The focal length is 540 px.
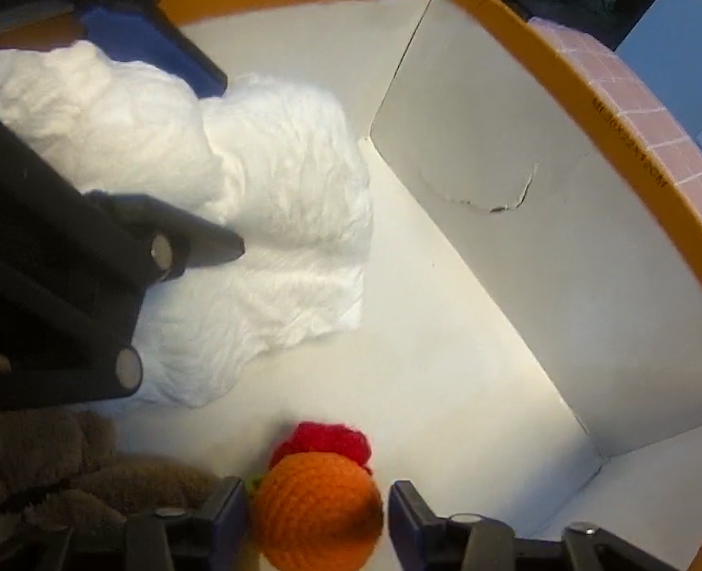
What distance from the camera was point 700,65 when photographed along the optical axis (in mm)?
1324

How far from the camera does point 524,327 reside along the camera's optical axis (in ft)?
0.77

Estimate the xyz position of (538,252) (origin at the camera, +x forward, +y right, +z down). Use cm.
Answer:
(20.9, 7.6, -1.5)

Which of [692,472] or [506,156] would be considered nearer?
[692,472]

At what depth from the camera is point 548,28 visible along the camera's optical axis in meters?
0.43

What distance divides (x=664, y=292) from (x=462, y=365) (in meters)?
0.09

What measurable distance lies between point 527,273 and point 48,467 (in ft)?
0.63

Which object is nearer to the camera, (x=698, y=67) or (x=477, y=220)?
(x=477, y=220)

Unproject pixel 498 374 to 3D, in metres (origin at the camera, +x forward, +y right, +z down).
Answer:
(0.227, 0.065, 0.037)

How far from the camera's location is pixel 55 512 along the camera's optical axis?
112mm

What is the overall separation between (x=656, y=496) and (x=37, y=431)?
20.0 cm

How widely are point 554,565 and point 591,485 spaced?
6.09 inches

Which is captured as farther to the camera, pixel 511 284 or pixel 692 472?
pixel 511 284

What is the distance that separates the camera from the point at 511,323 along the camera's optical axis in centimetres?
23.8

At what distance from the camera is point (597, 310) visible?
0.20m

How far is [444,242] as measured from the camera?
9.76 inches

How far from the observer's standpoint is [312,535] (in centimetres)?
12.4

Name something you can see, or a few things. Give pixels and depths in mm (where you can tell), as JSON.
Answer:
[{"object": "white cloth", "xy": [285, 224]}, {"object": "crocheted orange ball", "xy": [317, 524], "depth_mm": 124}, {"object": "brown plush toy", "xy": [40, 477], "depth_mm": 118}]
